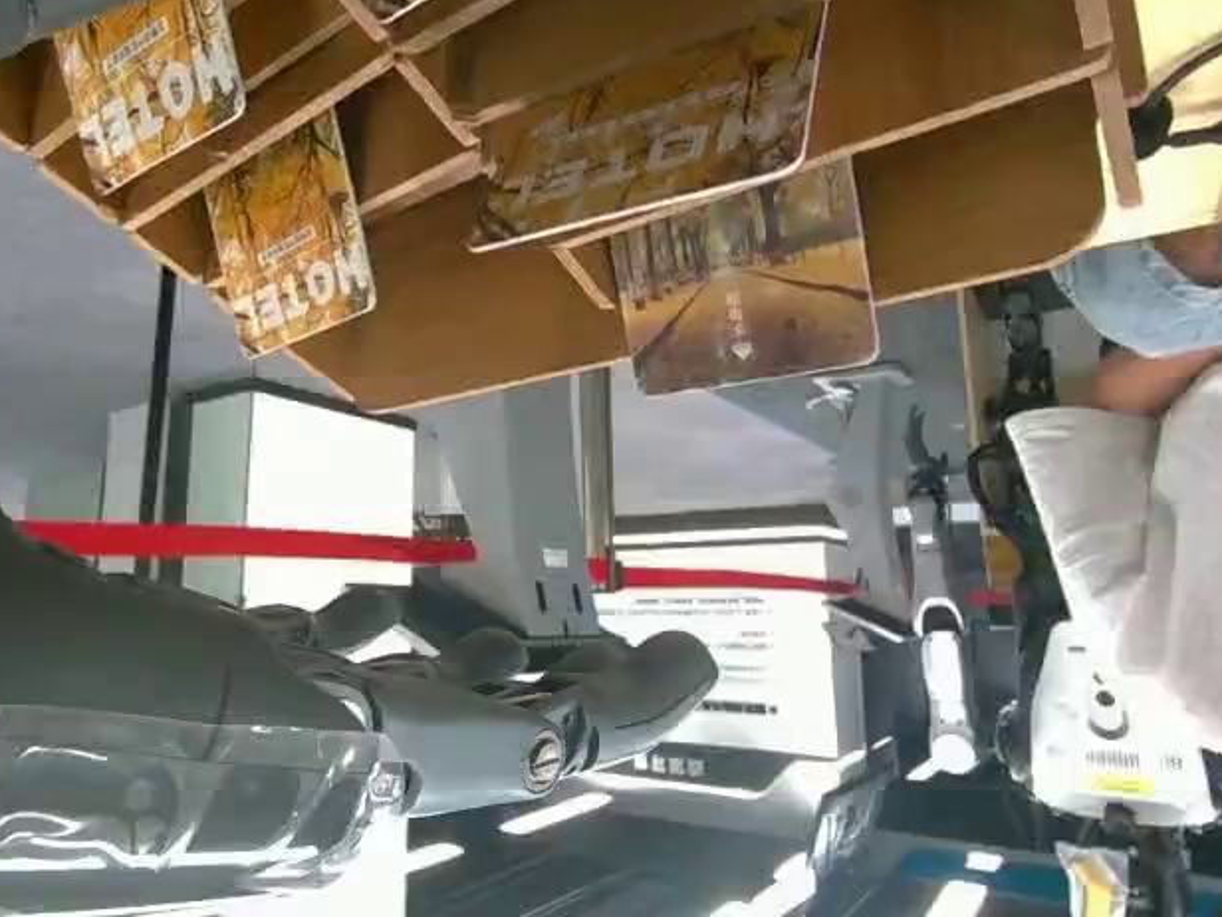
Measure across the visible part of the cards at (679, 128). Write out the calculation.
Actual span ≈ 5.3 cm
Edge pixels: (490, 190), (813, 86)
Apparent span = √((813 − 490)² + (190 − 86)²) = 339 px
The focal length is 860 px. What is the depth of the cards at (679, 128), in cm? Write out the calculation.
Depth = focal length × actual span / apparent span = 860 × 5.3 / 339 = 13.4 cm
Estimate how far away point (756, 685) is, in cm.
604.2
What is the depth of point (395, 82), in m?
0.190
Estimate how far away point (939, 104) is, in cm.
13.7
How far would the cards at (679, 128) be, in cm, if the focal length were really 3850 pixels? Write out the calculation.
Depth = focal length × actual span / apparent span = 3850 × 5.3 / 339 = 60.2 cm
